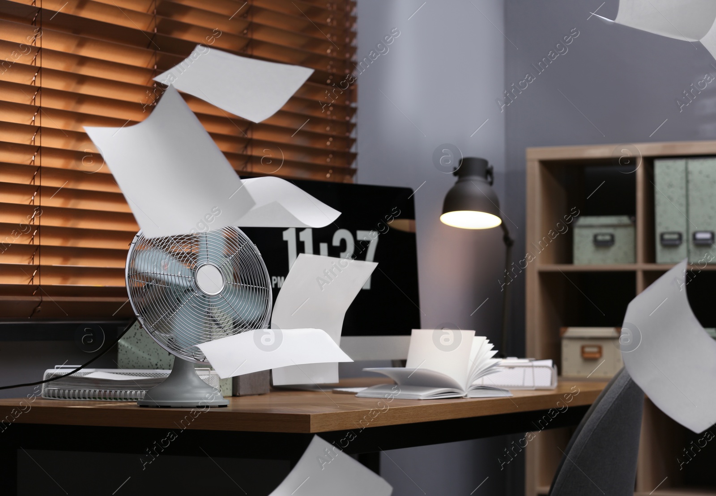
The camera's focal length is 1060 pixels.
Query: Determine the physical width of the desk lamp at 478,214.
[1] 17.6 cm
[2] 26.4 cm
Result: 1
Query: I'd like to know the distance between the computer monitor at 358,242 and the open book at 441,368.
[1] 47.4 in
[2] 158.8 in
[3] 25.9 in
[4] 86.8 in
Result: 3
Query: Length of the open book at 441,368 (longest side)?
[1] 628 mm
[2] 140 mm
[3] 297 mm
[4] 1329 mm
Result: 3
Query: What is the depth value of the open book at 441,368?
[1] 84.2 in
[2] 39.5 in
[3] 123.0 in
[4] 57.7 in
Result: 1
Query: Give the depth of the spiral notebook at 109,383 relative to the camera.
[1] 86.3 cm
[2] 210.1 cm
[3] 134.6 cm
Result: 2
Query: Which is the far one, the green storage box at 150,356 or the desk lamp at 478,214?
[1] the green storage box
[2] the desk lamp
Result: 2
